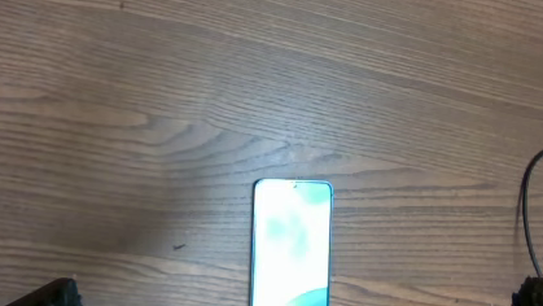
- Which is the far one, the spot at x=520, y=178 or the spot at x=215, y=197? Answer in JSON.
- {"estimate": "spot at x=520, y=178"}
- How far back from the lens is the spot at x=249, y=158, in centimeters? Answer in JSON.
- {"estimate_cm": 39.4}
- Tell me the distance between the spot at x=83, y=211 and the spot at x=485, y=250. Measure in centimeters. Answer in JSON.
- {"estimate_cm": 40.6}
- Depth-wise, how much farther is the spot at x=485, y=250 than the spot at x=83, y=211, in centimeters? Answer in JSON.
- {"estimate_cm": 9.0}
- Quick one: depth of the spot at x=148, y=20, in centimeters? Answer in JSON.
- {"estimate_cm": 37.9}
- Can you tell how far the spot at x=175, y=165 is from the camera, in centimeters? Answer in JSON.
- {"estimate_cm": 37.9}
